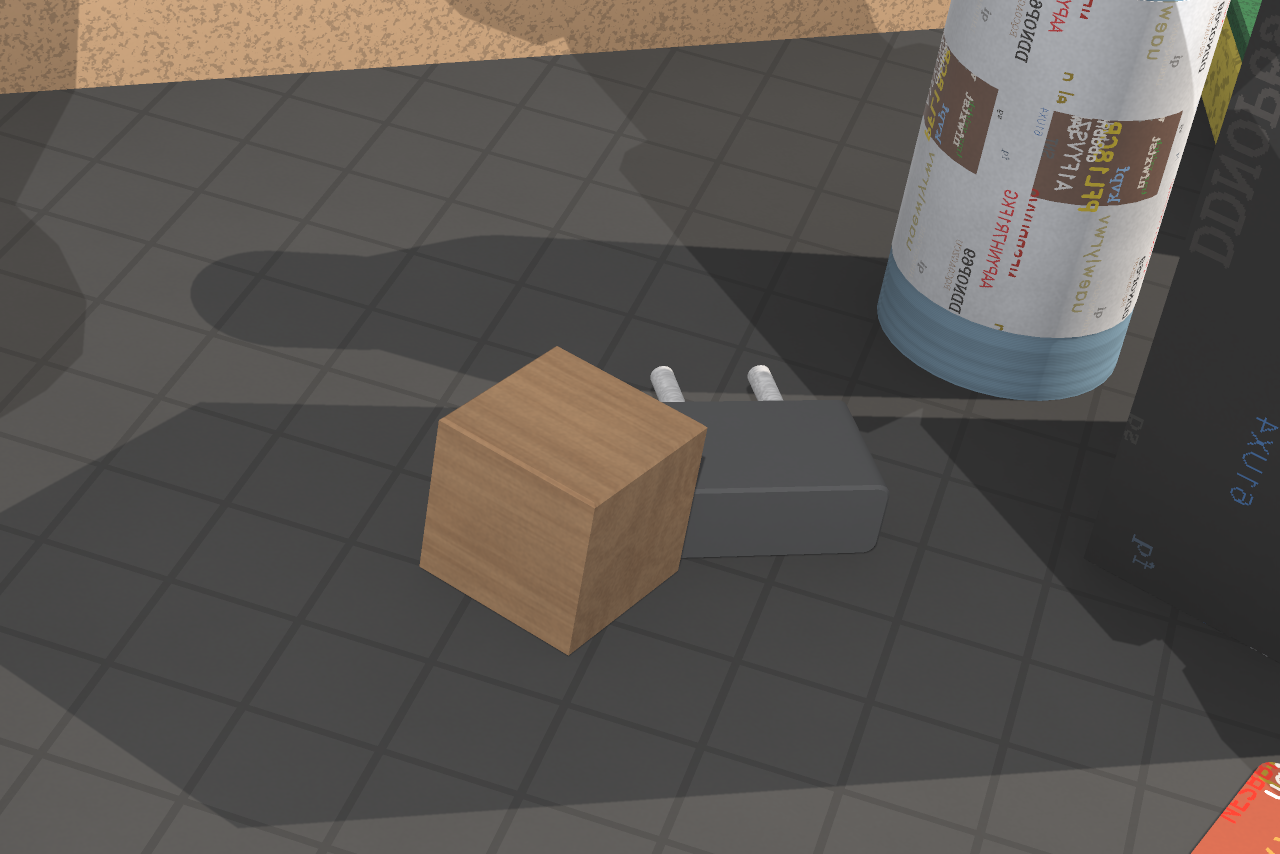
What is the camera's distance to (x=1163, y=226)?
57.8 centimetres

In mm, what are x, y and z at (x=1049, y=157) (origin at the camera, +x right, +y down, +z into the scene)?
(75, -50, 481)

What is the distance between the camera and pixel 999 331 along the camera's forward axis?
50.4 centimetres

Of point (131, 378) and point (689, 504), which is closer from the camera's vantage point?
point (689, 504)

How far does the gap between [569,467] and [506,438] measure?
1.2 centimetres

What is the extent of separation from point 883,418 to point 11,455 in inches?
6.40

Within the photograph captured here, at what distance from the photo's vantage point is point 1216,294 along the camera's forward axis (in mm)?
434

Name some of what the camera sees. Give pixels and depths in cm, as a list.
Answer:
- block (560, 497): 41.5 cm

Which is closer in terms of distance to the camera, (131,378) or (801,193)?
(131,378)

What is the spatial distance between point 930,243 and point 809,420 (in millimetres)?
56

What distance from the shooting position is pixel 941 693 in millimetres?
436

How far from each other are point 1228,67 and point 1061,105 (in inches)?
5.83

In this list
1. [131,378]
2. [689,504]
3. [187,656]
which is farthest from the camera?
[131,378]

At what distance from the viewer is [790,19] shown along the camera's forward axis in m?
0.62

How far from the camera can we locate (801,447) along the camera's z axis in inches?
18.16

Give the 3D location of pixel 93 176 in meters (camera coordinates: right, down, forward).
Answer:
(-0.110, -0.050, 0.527)

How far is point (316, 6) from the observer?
567 mm

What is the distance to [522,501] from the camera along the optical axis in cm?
42.0
